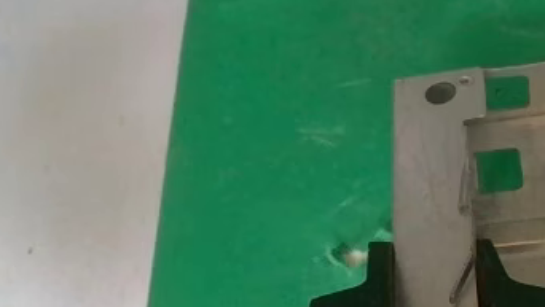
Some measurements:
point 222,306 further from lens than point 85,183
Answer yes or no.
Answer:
no
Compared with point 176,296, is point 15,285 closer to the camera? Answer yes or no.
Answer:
no
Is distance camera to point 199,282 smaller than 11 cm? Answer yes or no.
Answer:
no
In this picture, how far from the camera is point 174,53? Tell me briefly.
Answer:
Depth: 46.7 cm.
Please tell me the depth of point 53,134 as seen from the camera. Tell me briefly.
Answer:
49.7 cm.
